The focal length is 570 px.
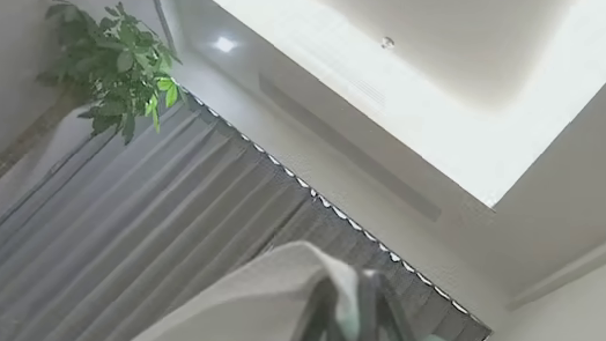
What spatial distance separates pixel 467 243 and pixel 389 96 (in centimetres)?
109.1

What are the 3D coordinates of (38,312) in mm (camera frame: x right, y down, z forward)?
(-1664, 902, 3635)

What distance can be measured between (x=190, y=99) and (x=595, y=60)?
2879 millimetres

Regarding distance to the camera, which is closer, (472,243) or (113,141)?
(472,243)

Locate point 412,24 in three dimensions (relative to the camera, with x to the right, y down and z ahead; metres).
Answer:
(0.510, -0.669, 2.713)

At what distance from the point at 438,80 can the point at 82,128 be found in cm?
243.2

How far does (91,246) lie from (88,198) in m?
0.345

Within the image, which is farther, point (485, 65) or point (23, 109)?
point (23, 109)

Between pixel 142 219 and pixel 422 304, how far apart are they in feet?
6.390

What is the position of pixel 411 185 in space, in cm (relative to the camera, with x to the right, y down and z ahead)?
(68.7, 9.6, 359.1)

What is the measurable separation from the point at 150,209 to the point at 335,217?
1.249 m

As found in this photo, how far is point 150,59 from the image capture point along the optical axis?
3.409m

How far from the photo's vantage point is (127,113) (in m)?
3.356

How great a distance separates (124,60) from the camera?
3266mm

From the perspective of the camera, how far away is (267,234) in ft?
12.475

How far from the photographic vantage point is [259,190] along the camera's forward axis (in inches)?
157.78

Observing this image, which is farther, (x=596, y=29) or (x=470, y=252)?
(x=470, y=252)

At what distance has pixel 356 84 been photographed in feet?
10.851

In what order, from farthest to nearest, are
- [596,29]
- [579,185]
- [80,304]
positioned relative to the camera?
[80,304] > [579,185] > [596,29]

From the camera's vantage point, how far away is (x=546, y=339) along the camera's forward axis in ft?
7.885

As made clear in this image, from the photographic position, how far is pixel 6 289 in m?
3.688

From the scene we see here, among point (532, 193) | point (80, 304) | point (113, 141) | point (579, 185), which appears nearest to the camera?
point (579, 185)

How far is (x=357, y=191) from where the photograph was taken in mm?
3922
